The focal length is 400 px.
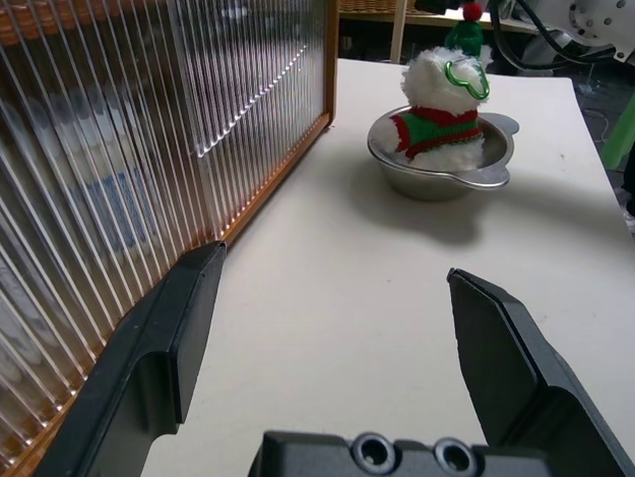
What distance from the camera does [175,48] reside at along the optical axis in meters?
0.187

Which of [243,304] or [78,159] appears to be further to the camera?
[243,304]

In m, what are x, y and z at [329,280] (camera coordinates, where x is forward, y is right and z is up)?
(0.265, 0.008, -0.028)

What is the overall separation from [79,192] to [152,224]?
0.046 m

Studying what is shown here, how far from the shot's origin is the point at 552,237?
298 millimetres

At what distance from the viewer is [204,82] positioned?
0.700ft

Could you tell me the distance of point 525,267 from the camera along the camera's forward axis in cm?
27.3

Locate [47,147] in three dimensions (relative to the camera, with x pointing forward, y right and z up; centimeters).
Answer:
(14.0, -9.6, 3.2)

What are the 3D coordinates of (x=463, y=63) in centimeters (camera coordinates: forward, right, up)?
(29.5, 10.8, 12.9)

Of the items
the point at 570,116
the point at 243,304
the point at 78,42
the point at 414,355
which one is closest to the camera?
the point at 78,42

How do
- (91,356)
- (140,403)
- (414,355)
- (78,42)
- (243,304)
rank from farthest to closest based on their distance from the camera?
(243,304)
(414,355)
(91,356)
(78,42)
(140,403)

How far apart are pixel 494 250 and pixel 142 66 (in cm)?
24.8

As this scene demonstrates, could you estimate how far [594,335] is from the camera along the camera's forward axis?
230 millimetres

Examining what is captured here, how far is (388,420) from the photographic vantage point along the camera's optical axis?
0.186 metres

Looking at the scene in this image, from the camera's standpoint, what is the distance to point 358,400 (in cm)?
19.5

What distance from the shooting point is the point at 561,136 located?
1.397 feet

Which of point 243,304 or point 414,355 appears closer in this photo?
point 414,355

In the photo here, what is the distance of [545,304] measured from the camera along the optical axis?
0.248 metres

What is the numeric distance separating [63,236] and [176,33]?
106mm

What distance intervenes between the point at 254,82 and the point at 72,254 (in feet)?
0.531

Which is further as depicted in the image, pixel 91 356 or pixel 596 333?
pixel 596 333

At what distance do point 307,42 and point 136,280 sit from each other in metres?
0.243

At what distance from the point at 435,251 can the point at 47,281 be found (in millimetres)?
232
